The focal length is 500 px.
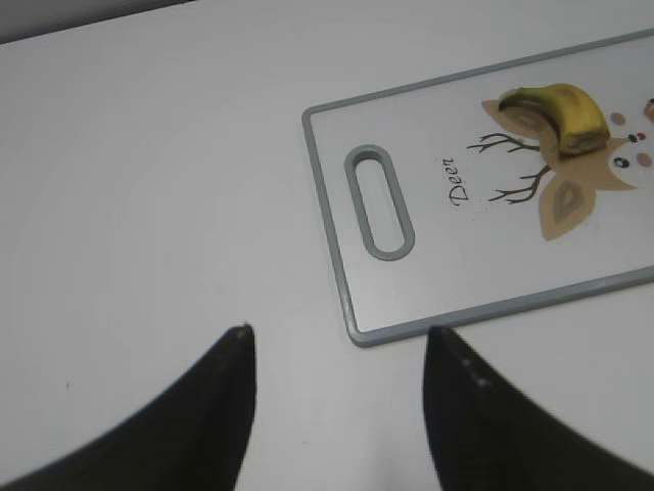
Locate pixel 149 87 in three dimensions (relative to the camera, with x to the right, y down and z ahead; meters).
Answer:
(-0.182, -0.142, 0.506)

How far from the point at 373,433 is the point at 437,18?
395 millimetres

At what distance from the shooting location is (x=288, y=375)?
0.354 meters

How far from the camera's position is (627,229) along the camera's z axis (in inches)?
14.65

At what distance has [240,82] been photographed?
1.626 ft

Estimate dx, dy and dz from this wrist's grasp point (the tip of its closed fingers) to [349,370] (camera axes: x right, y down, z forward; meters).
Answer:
(0.011, 0.066, 0.230)

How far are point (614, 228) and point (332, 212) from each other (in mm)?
212

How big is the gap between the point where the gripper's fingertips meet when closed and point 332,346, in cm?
24.5

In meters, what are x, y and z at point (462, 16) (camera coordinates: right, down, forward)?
(0.131, -0.211, 0.502)

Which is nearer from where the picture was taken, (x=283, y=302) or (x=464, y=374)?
(x=464, y=374)

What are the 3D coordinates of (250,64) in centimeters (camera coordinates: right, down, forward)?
(-8.1, -16.5, 50.6)

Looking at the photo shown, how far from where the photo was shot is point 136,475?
0.206ft

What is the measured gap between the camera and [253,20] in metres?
0.536

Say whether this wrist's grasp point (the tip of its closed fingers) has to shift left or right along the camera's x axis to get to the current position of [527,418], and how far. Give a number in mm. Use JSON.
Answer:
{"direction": "right", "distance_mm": 29}

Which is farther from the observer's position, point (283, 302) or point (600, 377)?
point (283, 302)

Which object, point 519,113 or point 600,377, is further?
point 519,113

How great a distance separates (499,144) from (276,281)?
0.217 m

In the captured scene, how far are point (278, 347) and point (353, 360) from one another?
0.055 metres

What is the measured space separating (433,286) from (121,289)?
246mm

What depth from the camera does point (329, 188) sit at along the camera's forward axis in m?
0.420

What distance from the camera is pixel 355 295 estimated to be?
1.221 feet

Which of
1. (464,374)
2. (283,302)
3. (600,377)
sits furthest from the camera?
(283,302)

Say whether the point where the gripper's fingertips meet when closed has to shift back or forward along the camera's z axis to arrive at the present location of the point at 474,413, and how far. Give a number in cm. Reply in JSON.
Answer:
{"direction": "back", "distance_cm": 3.6}

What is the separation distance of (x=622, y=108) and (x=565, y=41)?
92 mm

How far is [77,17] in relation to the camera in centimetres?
57.9

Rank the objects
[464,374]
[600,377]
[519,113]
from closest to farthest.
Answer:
[464,374] < [600,377] < [519,113]

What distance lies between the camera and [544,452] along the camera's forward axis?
70 millimetres
